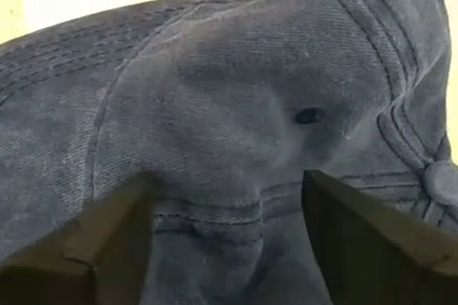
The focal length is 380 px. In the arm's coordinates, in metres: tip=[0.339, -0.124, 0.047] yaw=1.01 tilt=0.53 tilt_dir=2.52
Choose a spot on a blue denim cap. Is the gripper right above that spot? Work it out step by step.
Blue denim cap: pixel (199, 142)
Where the gripper would land: (224, 187)
Offset right in the picture ~ -0.007 m
Offset up in the picture ~ 0.013 m
Picture right, in the arm's axes = (cos(yaw), sin(yaw)) = (cos(1.01), sin(1.01)) = (0.532, 0.847)
Picture up, in the arm's axes = (-sin(yaw), cos(yaw)) = (-0.847, 0.532)
Move = offset right * picture right + offset up * picture up = -0.007 * (0.532, 0.847) + 0.013 * (-0.847, 0.532) = (-0.015, 0.001) m
Goal = tip + move = (0.339, -0.124) + (-0.015, 0.001) = (0.324, -0.123) m
Length of the move = sqrt((-0.015)**2 + 0.001**2) = 0.015 m
Lined up (within 0.02 m)? 0.015 < 0.02, so yes
